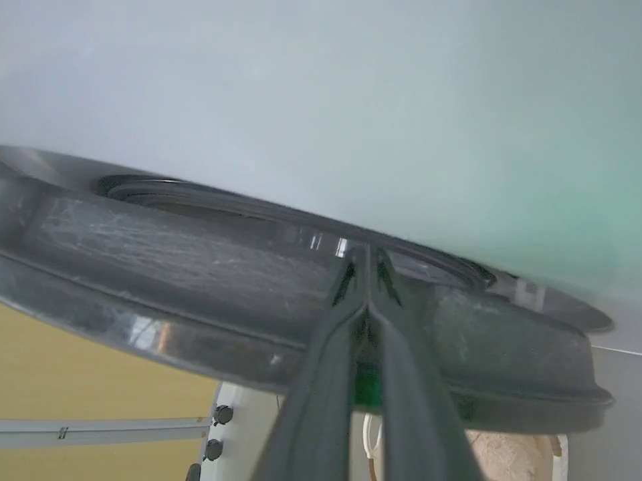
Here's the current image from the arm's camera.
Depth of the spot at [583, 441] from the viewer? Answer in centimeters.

45.2 cm

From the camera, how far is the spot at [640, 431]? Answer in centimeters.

40.6 cm

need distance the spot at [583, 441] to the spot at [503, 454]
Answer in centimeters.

14.0 cm

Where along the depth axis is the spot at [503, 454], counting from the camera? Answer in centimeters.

44.3 cm

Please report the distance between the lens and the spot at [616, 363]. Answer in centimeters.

44.6 cm

